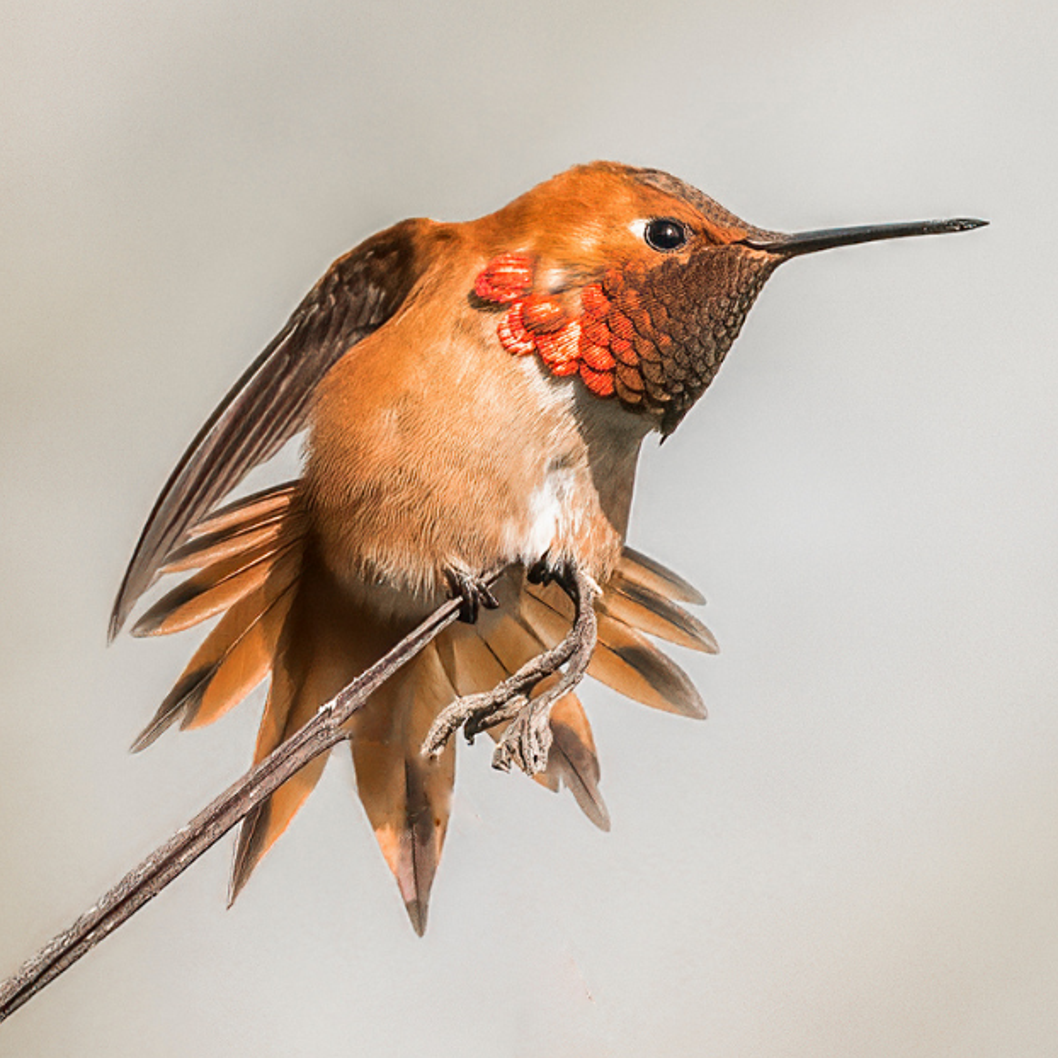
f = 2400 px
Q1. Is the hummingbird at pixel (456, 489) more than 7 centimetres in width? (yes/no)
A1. No.

